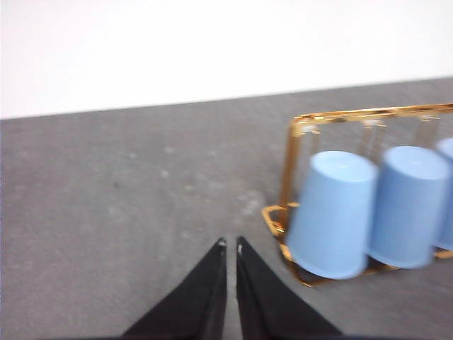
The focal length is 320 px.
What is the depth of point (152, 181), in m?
0.522
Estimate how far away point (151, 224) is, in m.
0.442
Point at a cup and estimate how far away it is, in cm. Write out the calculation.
Location: (329, 226)
Endpoints: (323, 276), (337, 151)
Apparent size = √((337 − 323)² + (276 − 151)²) = 126 px
Actual size ≈ 12.6 cm
Depth = focal length × actual size ÷ apparent size = 320 × 12.6 ÷ 126 = 32.0 cm
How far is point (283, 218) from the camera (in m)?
0.398
